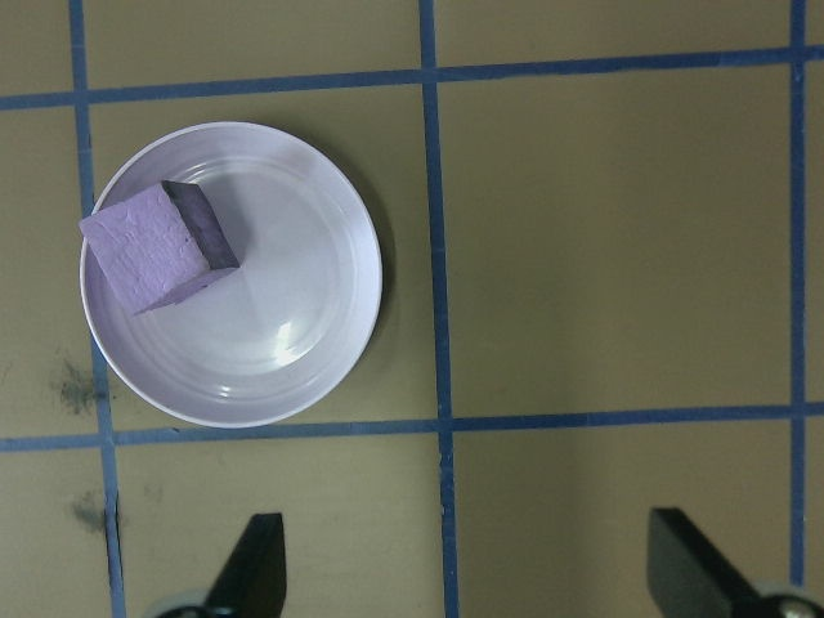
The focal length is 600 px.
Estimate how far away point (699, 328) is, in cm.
40.2
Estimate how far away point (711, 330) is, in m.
0.40
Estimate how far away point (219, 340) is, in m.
0.41
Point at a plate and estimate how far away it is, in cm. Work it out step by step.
Location: (296, 322)
Opposite edges: (230, 122), (230, 426)
Size in pixels = 426 − 122 = 304 px
Actual size ≈ 19.7 cm
Distance = focal length × actual size / size in pixels = 600 × 19.7 / 304 = 38.9 cm
